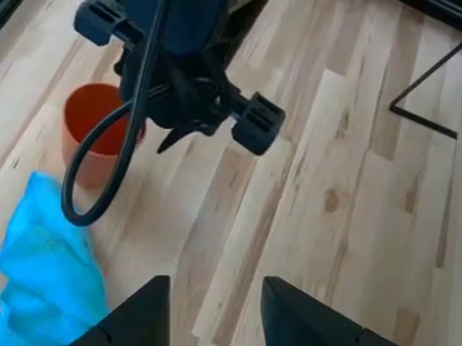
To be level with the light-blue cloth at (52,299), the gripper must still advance 23.0 cm.
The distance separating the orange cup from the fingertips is 34.9 cm.
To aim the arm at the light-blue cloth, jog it 13.5 cm to the left and 13.5 cm down.
